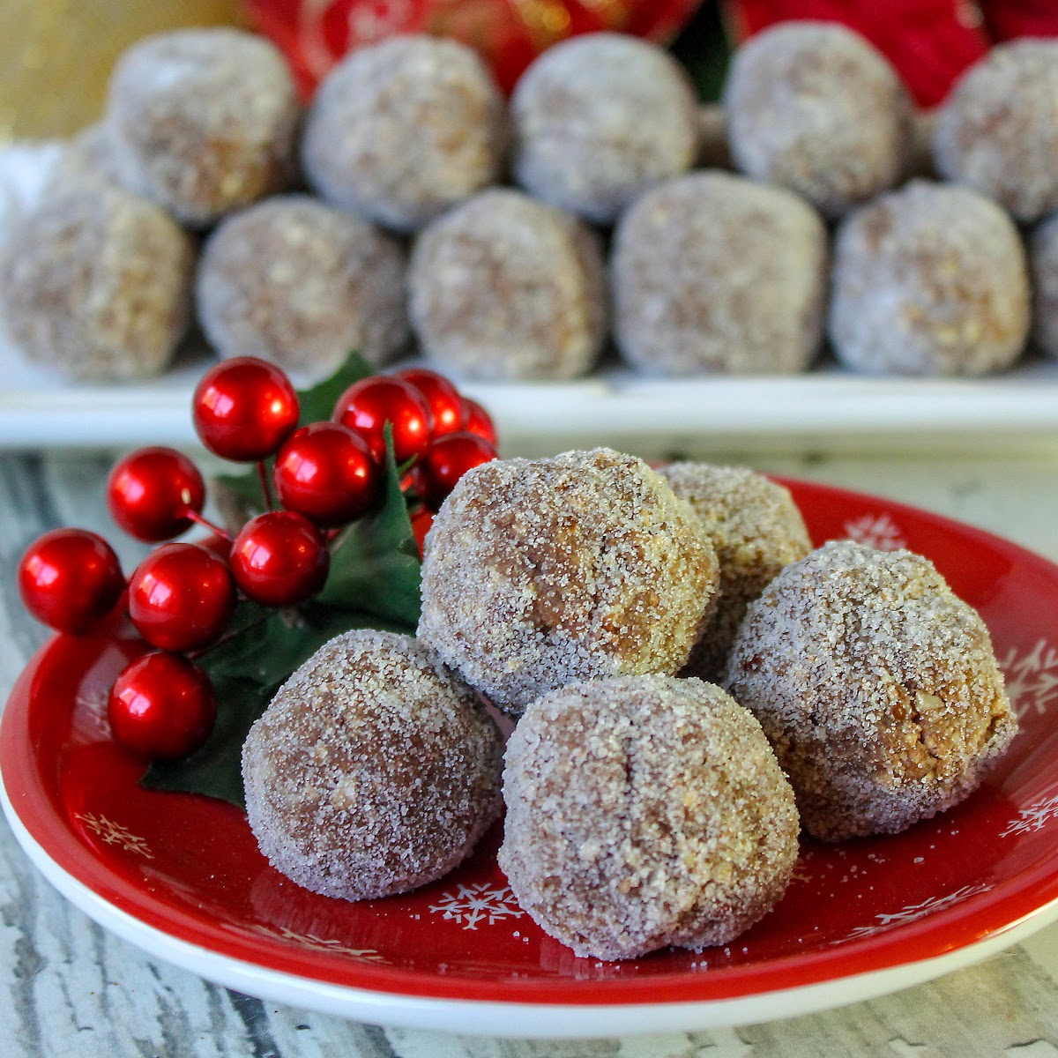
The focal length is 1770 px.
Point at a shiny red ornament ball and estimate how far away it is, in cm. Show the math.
Pixel: (162, 707)
Endpoints: (110, 728), (211, 687)
Apparent size = sqrt((211 - 110)^2 + (728 - 687)^2) = 109 px
True size: about 1.2 cm
Depth = focal length * true size / apparent size = 1770 * 1.2 / 109 = 19.5 cm
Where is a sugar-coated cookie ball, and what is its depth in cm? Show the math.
Pixel: (562, 576)
Endpoints: (423, 597), (711, 550)
Apparent size = sqrt((711 - 423)^2 + (597 - 550)^2) = 292 px
True size: about 2.8 cm
Depth = focal length * true size / apparent size = 1770 * 2.8 / 292 = 17.0 cm
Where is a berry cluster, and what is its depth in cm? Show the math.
Pixel: (264, 547)
Endpoints: (69, 631), (441, 377)
Apparent size = sqrt((441 - 69)^2 + (631 - 377)^2) = 450 px
True size: about 5.1 cm
Depth = focal length * true size / apparent size = 1770 * 5.1 / 450 = 20.1 cm
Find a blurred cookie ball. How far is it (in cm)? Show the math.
Pixel: (301, 287)
Endpoints: (197, 271), (403, 305)
Apparent size = sqrt((403 - 197)^2 + (305 - 271)^2) = 209 px
True size: about 3.6 cm
Depth = focal length * true size / apparent size = 1770 * 3.6 / 209 = 30.5 cm
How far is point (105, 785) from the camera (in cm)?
18.5
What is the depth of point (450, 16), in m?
0.367
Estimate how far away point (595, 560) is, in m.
0.170
